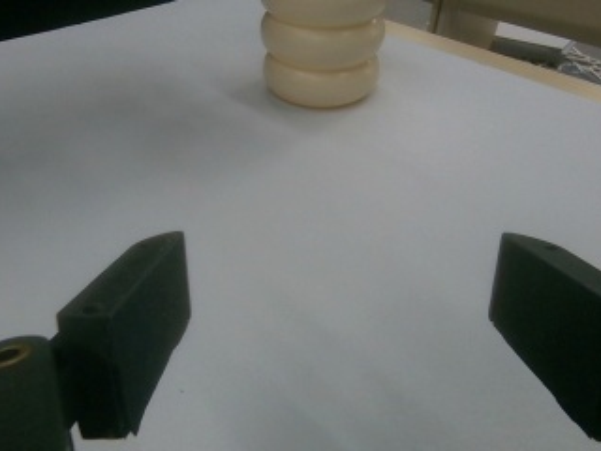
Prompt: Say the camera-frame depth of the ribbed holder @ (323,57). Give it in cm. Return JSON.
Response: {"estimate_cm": 31.1}

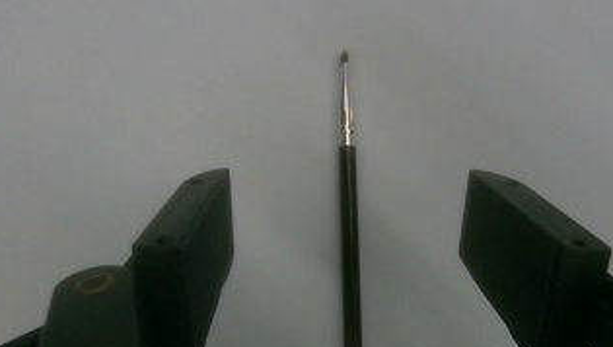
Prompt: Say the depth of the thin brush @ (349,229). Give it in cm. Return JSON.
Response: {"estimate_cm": 14.5}

